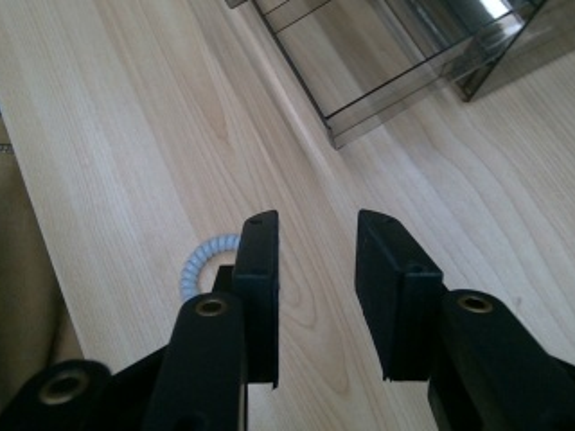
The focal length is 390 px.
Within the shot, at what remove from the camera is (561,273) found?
0.682 ft

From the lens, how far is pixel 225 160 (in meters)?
0.232

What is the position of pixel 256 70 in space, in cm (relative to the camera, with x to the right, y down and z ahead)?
(-2.0, -9.1, 24.5)

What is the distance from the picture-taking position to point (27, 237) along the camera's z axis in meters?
0.239

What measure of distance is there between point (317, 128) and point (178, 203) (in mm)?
93

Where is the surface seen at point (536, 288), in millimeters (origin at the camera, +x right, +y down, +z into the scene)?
(132, 39, 207)

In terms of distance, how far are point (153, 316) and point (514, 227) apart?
20.4 centimetres

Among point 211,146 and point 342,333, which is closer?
point 342,333

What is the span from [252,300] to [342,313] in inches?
5.64

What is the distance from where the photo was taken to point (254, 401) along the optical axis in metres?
0.201

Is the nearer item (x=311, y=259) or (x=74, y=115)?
(x=311, y=259)

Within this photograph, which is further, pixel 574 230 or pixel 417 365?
pixel 574 230

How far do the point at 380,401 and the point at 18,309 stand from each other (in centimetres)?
21.2

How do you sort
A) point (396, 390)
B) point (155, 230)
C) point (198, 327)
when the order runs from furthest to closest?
point (155, 230) → point (396, 390) → point (198, 327)

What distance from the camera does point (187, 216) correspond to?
22.6 centimetres

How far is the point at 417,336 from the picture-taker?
7.6cm

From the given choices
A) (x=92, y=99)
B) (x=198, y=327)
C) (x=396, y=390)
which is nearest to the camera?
(x=198, y=327)

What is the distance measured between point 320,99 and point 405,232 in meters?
0.165

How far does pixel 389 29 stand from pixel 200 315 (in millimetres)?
236

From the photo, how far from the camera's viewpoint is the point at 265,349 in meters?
0.078

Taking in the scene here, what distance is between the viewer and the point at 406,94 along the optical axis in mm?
201

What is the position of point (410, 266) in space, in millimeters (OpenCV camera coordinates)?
(24, 10, 76)

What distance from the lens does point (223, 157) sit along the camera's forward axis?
233 millimetres
